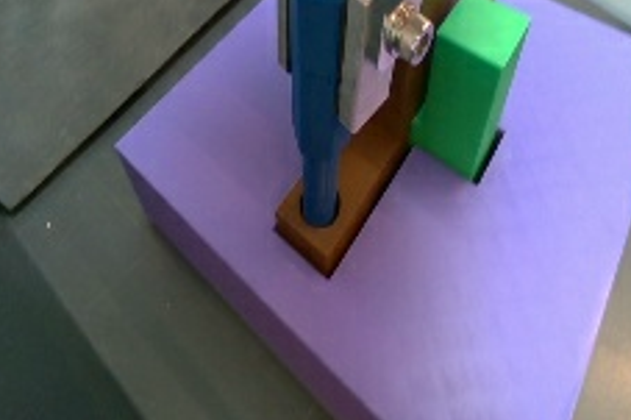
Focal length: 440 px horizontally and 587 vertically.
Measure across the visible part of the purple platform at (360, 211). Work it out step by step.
Physical size ≈ 24.2 cm
Opposite edges: (124, 140), (611, 288)
Size in pixels = √((611 - 124)² + (288 - 140)²) = 509 px
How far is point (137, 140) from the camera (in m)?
0.24
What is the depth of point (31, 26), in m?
0.29
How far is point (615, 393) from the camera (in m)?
0.21
